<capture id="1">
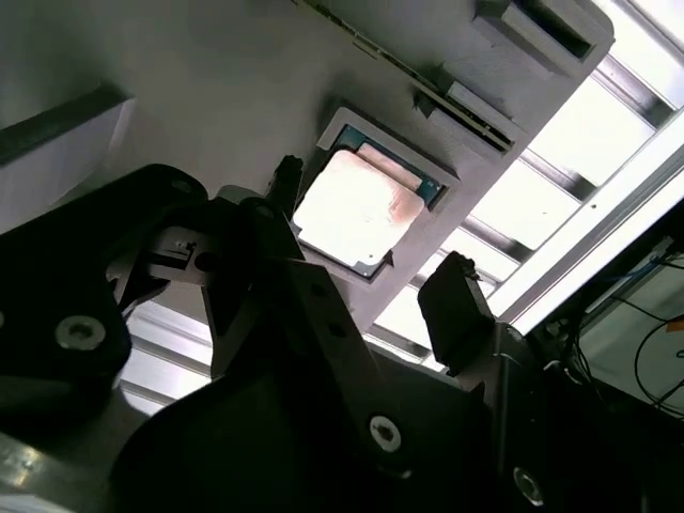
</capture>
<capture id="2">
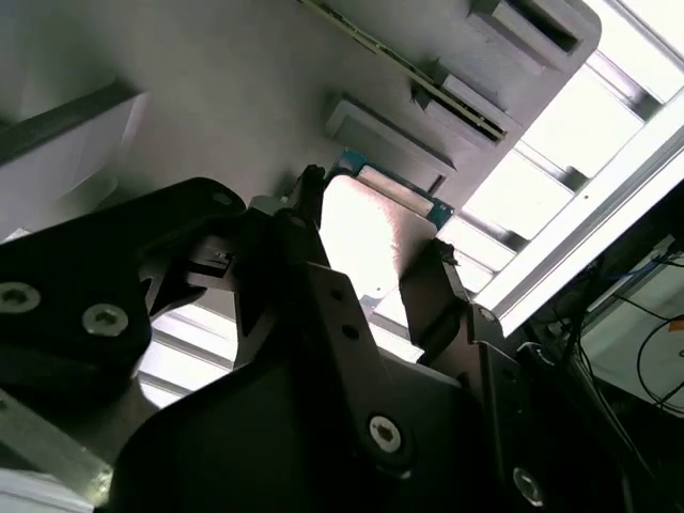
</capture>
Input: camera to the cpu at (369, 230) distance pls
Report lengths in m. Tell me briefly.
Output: Maybe 0.144 m.
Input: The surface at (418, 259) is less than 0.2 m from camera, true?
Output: Yes
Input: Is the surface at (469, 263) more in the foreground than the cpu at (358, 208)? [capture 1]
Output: Yes
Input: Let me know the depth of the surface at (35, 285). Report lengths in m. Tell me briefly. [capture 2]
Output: Around 0.064 m.
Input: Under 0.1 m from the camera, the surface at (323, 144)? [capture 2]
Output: No
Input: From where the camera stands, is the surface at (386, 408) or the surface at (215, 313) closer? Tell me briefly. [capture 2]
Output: the surface at (386, 408)
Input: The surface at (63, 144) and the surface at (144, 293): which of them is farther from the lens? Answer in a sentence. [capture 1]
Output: The surface at (63, 144) is further away.
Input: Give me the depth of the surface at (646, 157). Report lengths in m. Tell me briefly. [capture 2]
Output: Roughly 0.190 m.
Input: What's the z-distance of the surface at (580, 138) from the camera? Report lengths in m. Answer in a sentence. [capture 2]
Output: I'd estimate 0.186 m.
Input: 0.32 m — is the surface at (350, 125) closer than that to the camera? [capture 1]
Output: Yes
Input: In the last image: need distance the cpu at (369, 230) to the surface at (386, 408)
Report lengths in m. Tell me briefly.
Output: 0.084 m
